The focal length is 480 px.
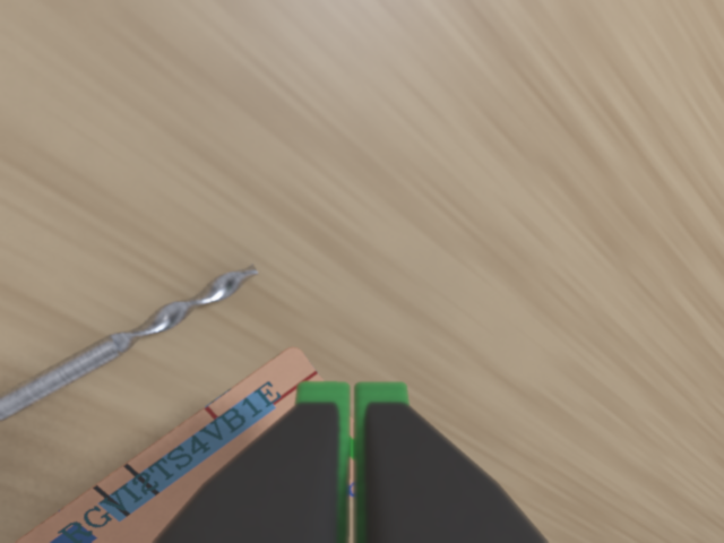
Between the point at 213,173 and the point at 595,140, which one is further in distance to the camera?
the point at 595,140

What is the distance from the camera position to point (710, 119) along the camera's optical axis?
15.7cm

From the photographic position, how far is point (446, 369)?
14.7cm

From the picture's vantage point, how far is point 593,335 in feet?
0.54

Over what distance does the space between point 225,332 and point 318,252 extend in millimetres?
31

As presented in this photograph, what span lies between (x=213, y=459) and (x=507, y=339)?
9.4 cm

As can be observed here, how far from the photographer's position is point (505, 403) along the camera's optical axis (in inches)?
6.26

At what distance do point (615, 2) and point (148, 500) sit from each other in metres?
0.19

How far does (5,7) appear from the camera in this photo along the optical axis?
9.1cm

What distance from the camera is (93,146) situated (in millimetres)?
101

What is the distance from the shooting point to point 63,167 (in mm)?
101

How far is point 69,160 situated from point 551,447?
0.17 m

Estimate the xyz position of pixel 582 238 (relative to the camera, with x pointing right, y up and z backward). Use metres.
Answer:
(0.070, 0.011, -0.152)

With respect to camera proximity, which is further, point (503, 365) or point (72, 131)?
point (503, 365)

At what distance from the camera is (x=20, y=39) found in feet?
0.30

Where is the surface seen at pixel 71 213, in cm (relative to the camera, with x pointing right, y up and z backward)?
(-6.3, 1.3, -10.3)

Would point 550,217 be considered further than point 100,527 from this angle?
Yes
